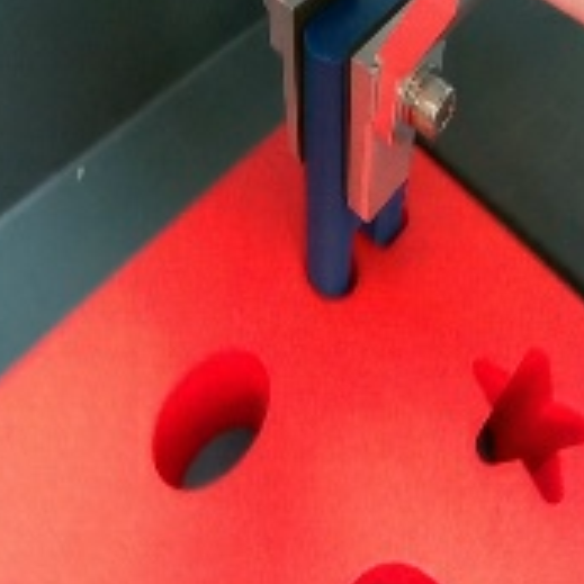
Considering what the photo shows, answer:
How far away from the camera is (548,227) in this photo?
0.233 metres

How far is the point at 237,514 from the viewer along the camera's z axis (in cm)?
14.4

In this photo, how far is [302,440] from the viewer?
0.154 meters

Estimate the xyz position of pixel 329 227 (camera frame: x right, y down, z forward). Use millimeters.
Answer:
(11, -14, 149)

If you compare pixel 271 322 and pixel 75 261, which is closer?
pixel 271 322

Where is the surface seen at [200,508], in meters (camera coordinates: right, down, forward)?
(-0.024, 0.043, 0.144)

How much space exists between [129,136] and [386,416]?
0.569ft

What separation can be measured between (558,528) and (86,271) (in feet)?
0.633

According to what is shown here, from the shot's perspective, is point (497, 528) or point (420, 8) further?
point (497, 528)

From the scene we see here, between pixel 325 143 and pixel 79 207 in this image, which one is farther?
pixel 79 207

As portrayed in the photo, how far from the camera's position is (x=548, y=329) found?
6.70 inches

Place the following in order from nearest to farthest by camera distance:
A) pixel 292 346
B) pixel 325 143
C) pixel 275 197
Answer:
1. pixel 325 143
2. pixel 292 346
3. pixel 275 197

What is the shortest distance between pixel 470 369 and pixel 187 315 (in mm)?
90

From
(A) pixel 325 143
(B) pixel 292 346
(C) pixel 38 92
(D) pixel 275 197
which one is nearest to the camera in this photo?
(A) pixel 325 143

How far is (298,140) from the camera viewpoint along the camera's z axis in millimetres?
137

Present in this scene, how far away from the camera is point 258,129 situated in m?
0.269

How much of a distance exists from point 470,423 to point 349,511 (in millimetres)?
42

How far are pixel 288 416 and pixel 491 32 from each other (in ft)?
0.565

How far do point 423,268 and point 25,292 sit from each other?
0.164 meters

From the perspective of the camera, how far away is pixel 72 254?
0.234m

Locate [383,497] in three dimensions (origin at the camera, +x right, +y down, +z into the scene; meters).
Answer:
(0.026, 0.043, 0.149)

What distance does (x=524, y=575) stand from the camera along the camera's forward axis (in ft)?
0.457

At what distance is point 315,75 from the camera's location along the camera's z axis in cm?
12.0
